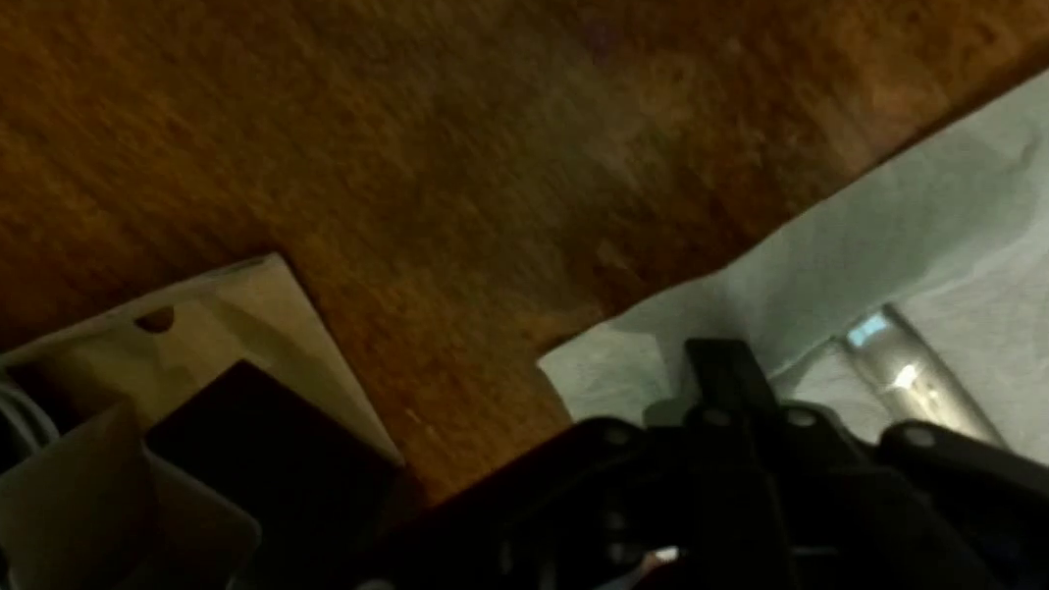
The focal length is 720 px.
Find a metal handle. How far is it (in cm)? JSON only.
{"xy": [920, 377], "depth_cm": 16.9}
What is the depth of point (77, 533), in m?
0.176
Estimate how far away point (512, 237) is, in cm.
17.5
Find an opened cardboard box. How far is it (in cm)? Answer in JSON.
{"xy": [282, 348], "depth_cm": 19.1}
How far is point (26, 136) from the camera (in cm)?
17.9
